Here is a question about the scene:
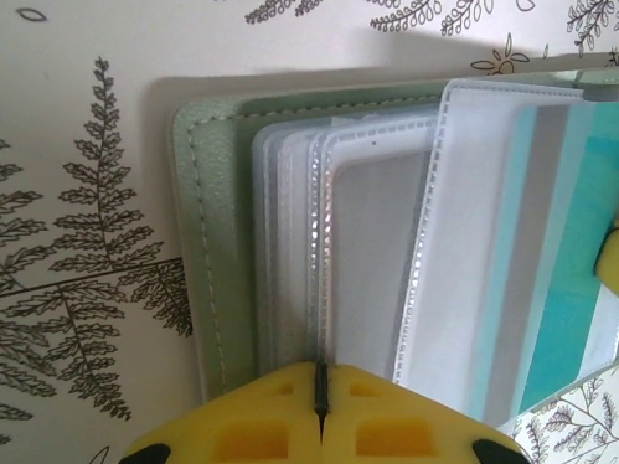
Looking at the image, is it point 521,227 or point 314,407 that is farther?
point 521,227

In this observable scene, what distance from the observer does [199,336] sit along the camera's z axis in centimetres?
9.0

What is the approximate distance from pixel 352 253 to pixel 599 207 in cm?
8.2

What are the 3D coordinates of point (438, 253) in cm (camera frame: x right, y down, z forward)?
(2.8, 0.5, 10.4)

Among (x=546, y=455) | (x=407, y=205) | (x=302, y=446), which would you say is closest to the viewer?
(x=302, y=446)

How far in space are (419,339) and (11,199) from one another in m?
0.08

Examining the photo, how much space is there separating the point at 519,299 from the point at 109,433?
9.9 cm

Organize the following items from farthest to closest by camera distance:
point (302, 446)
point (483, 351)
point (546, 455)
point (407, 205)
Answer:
point (546, 455) > point (483, 351) > point (407, 205) > point (302, 446)

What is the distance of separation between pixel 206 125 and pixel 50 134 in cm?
2.3

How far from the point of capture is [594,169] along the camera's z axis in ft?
0.40

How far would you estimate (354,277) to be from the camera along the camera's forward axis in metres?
0.09

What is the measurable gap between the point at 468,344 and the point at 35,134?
0.10 metres

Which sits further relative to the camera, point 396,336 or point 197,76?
point 396,336

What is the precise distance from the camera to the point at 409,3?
0.306 feet

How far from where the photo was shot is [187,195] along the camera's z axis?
8.0 cm

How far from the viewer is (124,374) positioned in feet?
0.28

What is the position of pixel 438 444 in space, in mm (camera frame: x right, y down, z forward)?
(17, 28, 65)

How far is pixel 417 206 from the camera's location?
0.317 ft

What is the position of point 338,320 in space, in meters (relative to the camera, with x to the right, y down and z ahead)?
(0.006, 0.017, 0.094)

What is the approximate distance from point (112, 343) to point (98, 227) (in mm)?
21

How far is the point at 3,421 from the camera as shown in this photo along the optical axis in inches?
3.06

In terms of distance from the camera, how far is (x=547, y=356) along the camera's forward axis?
0.14 m

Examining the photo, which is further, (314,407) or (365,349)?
(365,349)
